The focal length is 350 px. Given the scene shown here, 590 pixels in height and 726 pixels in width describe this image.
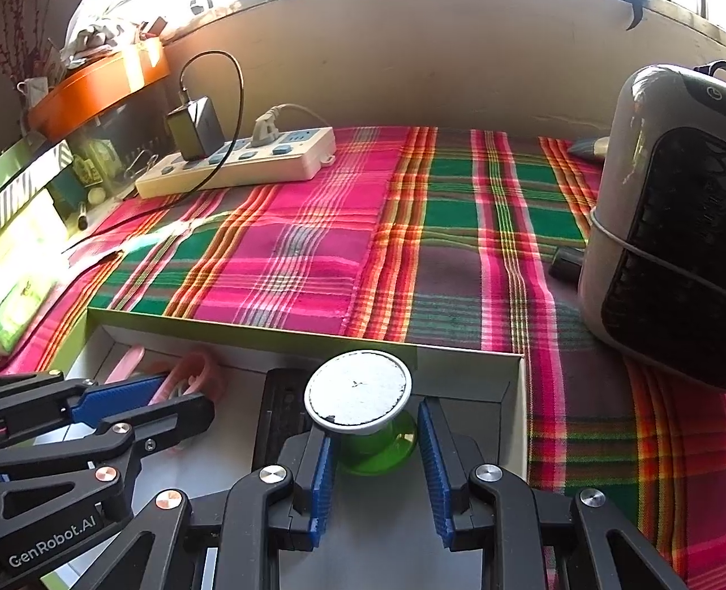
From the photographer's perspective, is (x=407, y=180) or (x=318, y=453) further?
(x=407, y=180)

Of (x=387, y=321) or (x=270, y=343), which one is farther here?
(x=387, y=321)

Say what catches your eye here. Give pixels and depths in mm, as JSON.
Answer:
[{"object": "green-based knob", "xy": [373, 422], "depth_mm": 92}]

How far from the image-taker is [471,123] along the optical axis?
39.5 cm

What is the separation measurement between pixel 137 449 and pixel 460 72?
463 millimetres

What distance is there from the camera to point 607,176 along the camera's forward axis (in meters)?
0.108

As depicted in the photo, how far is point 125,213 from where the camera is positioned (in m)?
0.356

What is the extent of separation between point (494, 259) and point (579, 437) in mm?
113

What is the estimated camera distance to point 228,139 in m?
0.502

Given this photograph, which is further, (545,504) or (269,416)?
(269,416)

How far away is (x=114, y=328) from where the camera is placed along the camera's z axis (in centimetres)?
17.5

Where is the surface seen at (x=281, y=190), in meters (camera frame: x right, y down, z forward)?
(-0.071, -0.091, 0.289)

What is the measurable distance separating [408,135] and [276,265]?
226mm

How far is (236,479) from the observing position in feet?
0.405

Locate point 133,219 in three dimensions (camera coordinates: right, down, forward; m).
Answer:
(-0.265, -0.092, 0.333)

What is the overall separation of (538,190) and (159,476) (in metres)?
0.312

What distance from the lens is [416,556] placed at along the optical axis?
95mm

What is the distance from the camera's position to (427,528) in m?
0.102
